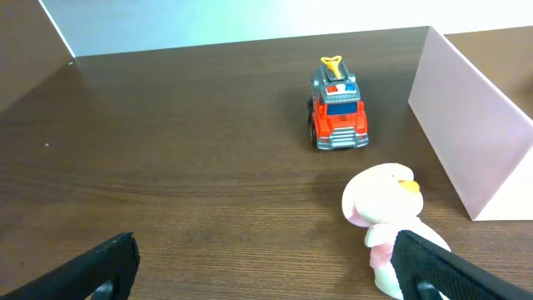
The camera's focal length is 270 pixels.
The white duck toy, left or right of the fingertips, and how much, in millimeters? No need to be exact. right by 91 millimetres
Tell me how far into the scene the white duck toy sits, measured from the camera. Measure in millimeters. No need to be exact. 215 millimetres
